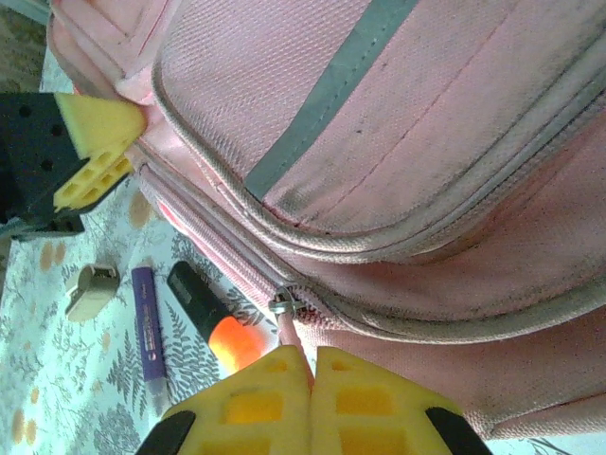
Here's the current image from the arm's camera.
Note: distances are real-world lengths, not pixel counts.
Going straight from the spot at pixel (78, 308) to the spot at pixel (16, 129) covers 9in.
Between the spot at pixel (398, 399) and the spot at pixel (16, 129), the one that lies farther from the camera is the spot at pixel (16, 129).
Measured from the camera, the farther of the spot at pixel (81, 145) and the spot at pixel (78, 308) is the spot at pixel (78, 308).
Of the spot at pixel (67, 356) and the spot at pixel (37, 128), nearest the camera position is the spot at pixel (37, 128).
In the real scene, the spot at pixel (398, 399) and the spot at pixel (554, 312) are separated by 2in, point to point.
distance from the spot at pixel (81, 145) to the spot at pixel (67, 356) is roughly 12in
